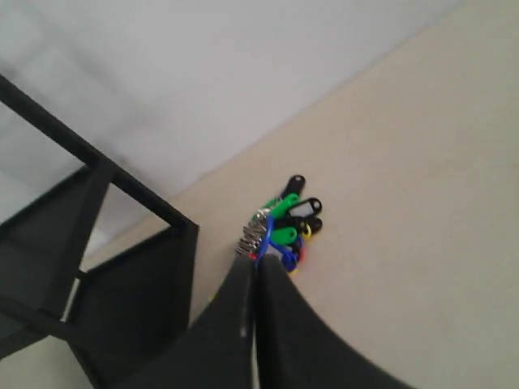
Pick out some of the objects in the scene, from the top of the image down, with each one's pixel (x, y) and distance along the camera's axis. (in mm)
black key: [296, 184]; 517 mm
black key: [310, 207]; 478 mm
green key: [279, 211]; 485 mm
black key: [299, 224]; 462 mm
metal spring: [254, 231]; 488 mm
green key: [287, 236]; 456 mm
black storage rack: [117, 316]; 560 mm

